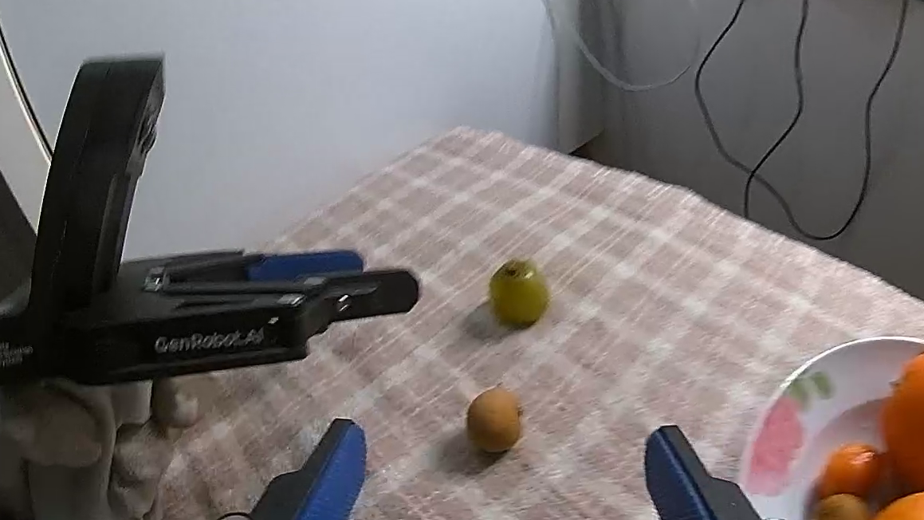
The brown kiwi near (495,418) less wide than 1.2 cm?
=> No
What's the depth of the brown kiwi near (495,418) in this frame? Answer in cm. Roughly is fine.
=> Approximately 20 cm
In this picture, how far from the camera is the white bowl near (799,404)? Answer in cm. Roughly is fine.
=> Approximately 17 cm
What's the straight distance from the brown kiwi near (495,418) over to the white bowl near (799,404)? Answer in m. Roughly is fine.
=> Approximately 0.13 m
